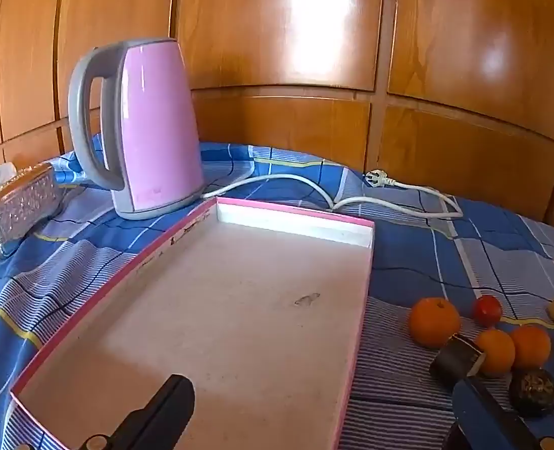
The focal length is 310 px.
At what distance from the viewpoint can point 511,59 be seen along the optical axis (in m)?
0.373

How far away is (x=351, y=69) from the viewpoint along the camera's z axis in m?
0.473

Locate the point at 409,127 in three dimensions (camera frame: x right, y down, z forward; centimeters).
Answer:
(22.0, -17.9, 48.7)

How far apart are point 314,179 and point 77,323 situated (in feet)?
1.373

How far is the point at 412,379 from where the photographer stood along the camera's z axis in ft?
0.570

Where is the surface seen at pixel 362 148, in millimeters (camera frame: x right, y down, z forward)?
(146, -139, 527)

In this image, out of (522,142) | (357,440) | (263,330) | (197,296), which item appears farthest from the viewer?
(522,142)

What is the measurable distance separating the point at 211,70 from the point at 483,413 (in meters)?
0.611

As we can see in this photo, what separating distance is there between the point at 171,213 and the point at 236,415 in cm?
30.6

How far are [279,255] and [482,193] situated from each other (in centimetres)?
43.1

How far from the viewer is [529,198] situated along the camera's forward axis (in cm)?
46.1

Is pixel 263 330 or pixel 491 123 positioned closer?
pixel 263 330

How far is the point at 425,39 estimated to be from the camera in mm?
413

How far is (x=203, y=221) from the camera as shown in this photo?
13.77 inches

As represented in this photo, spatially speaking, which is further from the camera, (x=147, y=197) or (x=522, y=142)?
(x=522, y=142)

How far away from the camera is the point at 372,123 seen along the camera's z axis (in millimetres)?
506

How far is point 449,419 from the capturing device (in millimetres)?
139

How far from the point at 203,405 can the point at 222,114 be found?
0.517 metres

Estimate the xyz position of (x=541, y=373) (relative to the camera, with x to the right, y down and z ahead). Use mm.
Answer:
(183, 96, 139)

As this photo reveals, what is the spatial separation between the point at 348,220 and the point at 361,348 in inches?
6.00

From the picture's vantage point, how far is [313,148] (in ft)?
1.800

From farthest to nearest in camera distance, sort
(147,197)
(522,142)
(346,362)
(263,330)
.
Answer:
1. (522,142)
2. (147,197)
3. (263,330)
4. (346,362)

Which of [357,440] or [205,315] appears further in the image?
[205,315]
